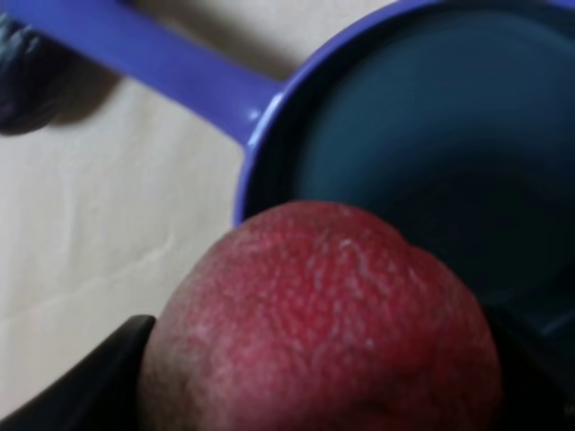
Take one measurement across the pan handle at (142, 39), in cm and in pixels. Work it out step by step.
Real size: about 1.8 cm
Edges: (124, 73), (153, 20)
Apparent size = sqrt((153 - 124)^2 + (73 - 20)^2) = 60 px
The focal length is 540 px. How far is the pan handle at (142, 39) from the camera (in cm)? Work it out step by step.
Depth = focal length * real size / apparent size = 540 * 1.8 / 60 = 16.2 cm
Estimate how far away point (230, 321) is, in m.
0.082
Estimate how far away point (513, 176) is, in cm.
20.2
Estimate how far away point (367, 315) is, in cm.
8.1
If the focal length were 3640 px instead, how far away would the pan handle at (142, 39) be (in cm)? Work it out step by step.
Depth = focal length * real size / apparent size = 3640 * 1.8 / 60 = 109.2 cm
